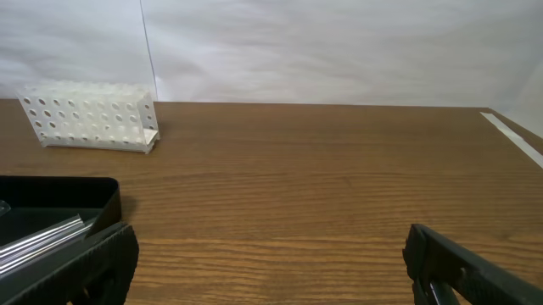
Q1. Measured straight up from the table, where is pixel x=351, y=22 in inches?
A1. 7.0 inches

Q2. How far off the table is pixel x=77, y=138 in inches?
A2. 0.7 inches

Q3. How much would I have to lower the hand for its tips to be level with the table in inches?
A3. 6.8 inches

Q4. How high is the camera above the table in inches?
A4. 9.9 inches

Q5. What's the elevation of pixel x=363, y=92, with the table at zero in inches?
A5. 1.3 inches

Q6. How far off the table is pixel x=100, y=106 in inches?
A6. 2.9 inches

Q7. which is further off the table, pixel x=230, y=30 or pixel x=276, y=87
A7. pixel x=230, y=30

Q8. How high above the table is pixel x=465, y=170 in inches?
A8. 0.0 inches

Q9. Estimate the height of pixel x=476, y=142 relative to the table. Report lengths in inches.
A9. 0.0 inches

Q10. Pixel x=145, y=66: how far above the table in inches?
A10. 3.1 inches

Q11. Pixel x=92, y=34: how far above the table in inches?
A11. 5.5 inches

